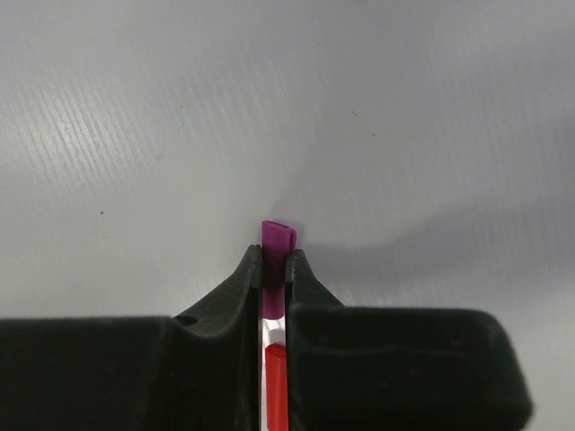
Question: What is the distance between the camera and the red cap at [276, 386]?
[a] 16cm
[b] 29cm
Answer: a

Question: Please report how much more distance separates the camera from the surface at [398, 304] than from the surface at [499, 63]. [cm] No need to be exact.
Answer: 2cm

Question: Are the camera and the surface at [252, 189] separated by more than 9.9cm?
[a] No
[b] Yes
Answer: b

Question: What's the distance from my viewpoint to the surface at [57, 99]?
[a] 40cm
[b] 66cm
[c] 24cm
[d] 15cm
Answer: d

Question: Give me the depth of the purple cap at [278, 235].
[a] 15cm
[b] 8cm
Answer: a

